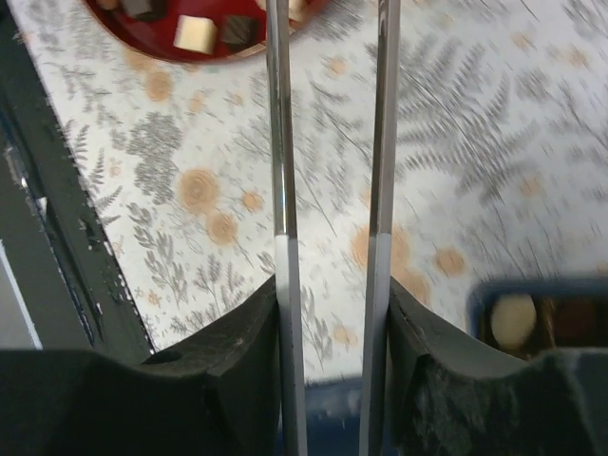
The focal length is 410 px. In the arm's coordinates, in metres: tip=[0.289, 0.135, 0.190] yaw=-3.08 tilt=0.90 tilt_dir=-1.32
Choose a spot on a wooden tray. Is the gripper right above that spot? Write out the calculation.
Wooden tray: pixel (148, 37)
Where the gripper would land: (389, 255)
Gap right in the image: about -0.214 m
Gap up in the image: about 0.198 m
Image right, in the arm's axes = (cos(yaw), sin(yaw)) = (cos(-3.08), sin(-3.08)) = (-0.998, -0.062)
Image up, in the arm's axes = (-sin(yaw), cos(yaw)) = (0.062, -0.998)
Move = gap right * image right + gap up * image up = -0.214 * (-0.998, -0.062) + 0.198 * (0.062, -0.998) = (0.226, -0.184) m
Target = tip + move = (0.289, 0.135) + (0.226, -0.184) = (0.515, -0.049) m
Distance to move = sqrt(0.226^2 + (-0.184)^2) = 0.291 m
Lined up (within 0.02 m)? 0.291 >= 0.02, so no
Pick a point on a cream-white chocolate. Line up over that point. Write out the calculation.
Cream-white chocolate: pixel (196, 35)
Where the gripper would land: (389, 255)
Gap right in the image: about -0.158 m
Gap up in the image: about 0.186 m
Image right, in the arm's axes = (cos(yaw), sin(yaw)) = (cos(-3.08), sin(-3.08)) = (-0.998, -0.062)
Image up, in the arm's axes = (-sin(yaw), cos(yaw)) = (0.062, -0.998)
Move = gap right * image right + gap up * image up = -0.158 * (-0.998, -0.062) + 0.186 * (0.062, -0.998) = (0.169, -0.176) m
Target = tip + move = (0.289, 0.135) + (0.169, -0.176) = (0.458, -0.041) m
Distance to move = sqrt(0.169^2 + (-0.176)^2) = 0.244 m
Lined up already (within 0.02 m)? 0.244 >= 0.02, so no
